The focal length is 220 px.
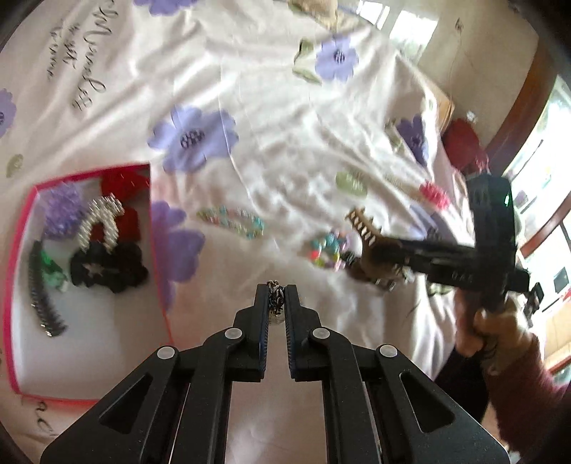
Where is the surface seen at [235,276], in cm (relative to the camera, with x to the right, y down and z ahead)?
(-4.3, 4.4, 23.0)

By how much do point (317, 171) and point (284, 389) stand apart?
0.328 metres

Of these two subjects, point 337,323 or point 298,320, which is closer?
point 298,320

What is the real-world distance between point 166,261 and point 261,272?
4.19 inches

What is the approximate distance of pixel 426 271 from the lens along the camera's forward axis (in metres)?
0.155

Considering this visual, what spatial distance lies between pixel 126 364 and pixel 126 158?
289 millimetres

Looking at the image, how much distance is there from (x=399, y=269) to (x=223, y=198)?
0.238 m

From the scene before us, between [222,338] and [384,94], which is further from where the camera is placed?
[384,94]

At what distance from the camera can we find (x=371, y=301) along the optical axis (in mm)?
239

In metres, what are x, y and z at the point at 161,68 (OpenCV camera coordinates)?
(-0.231, -0.336, 0.305)

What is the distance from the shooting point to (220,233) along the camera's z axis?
10.12 inches

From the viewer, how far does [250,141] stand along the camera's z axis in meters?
0.365

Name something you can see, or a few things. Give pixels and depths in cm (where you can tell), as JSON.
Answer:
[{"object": "red-rimmed tray", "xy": [113, 339], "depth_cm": 14.8}, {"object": "pastel bead bracelet", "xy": [231, 221]}, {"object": "silver chain necklace", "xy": [276, 299]}]

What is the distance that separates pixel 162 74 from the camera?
0.313m

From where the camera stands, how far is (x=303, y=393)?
151mm

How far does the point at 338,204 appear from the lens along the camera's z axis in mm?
333

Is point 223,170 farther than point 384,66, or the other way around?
point 384,66

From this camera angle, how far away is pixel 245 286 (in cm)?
22.6
